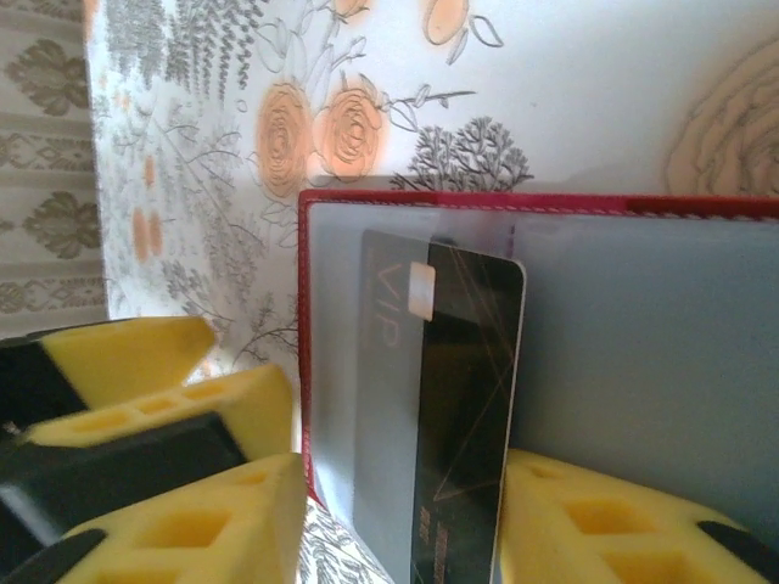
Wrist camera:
What depth direction, closer to the camera or farther from it, takes the black credit card @ (469,402) to the red card holder @ (304,365)?
A. farther
B. closer
A. farther
In this photo, is the red card holder @ (304,365) on the left or the right side of the gripper?
A. left
B. right
A. left
would moving the gripper left put more distance between it and the black credit card @ (469,402)?
A. No
B. Yes
B. Yes
